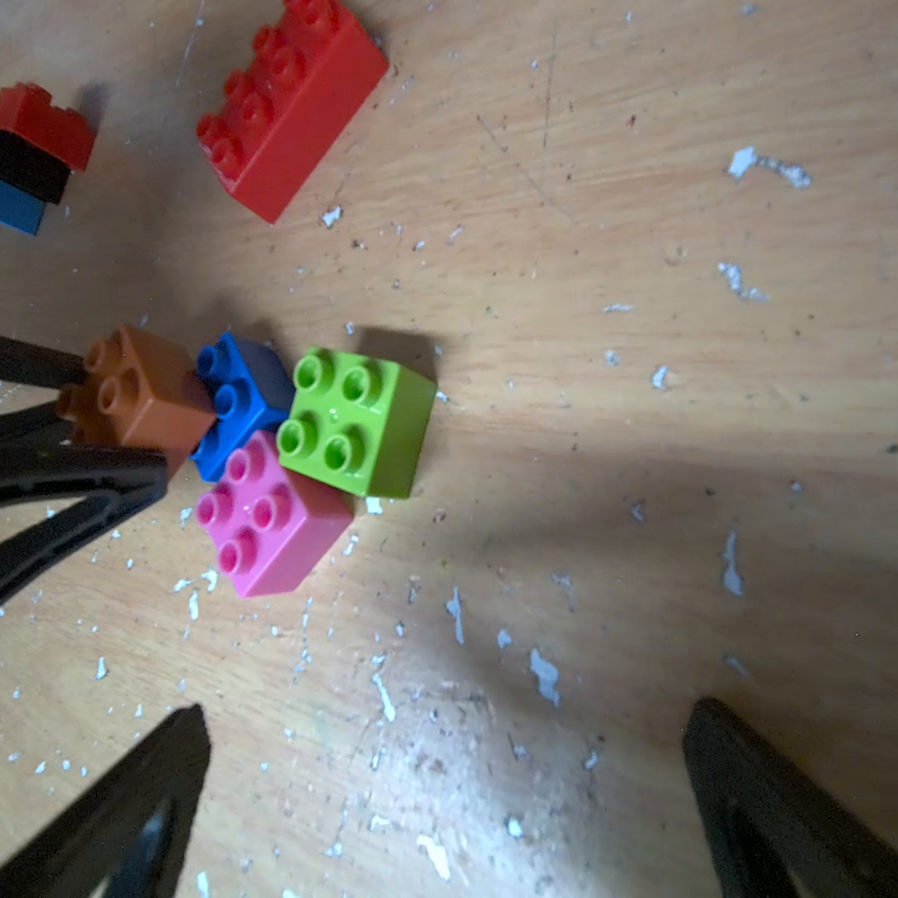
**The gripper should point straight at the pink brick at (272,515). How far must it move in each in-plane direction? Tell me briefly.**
4.3 cm to the left and 1.2 cm up.

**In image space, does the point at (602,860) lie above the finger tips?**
No.

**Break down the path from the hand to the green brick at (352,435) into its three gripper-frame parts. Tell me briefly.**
It's 2.0 cm to the left, 3.5 cm up and 4.9 cm forward.

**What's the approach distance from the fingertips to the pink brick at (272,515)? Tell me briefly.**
Close to 4.9 cm.

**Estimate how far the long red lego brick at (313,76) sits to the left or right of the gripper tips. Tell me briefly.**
My estimate is 3.8 cm to the left.

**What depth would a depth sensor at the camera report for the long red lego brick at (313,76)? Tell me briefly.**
Looks like 15.4 cm.

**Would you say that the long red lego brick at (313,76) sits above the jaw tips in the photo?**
Yes.

